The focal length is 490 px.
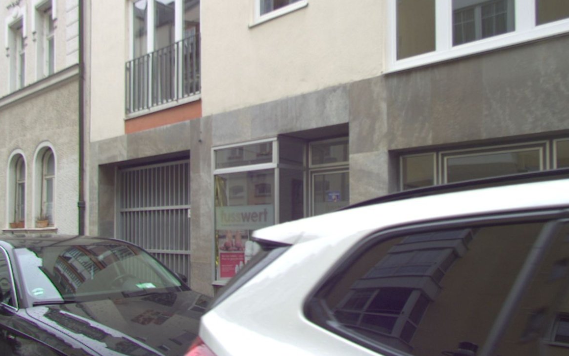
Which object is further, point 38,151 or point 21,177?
point 21,177

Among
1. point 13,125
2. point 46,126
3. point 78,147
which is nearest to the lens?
point 78,147

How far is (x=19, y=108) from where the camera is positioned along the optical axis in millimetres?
12704

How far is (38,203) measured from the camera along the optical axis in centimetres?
1202

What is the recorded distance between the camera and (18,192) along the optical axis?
13132mm

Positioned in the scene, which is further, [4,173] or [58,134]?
[4,173]

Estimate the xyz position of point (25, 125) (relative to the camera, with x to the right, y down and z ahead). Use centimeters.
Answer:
(-661, -127, 1237)

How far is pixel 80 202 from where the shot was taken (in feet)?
33.3

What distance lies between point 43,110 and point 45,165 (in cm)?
137

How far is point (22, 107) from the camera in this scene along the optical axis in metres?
12.6

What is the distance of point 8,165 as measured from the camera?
43.0 feet

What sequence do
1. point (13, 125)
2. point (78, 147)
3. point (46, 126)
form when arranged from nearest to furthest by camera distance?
point (78, 147) < point (46, 126) < point (13, 125)

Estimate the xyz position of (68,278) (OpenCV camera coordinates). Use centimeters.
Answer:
(-242, 109, 531)

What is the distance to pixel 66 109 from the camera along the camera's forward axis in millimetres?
11042

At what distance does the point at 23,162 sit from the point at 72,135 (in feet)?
8.67

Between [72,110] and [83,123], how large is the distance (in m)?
0.67

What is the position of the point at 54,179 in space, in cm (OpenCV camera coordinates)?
(-565, 5, 1183)

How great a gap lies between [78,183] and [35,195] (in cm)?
225

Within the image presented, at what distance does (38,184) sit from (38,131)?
1.27 metres

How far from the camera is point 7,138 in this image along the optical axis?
13044mm

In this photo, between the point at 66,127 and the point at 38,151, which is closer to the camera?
the point at 66,127

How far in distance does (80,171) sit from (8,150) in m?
4.18

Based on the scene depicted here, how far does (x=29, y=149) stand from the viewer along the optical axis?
12.2 meters
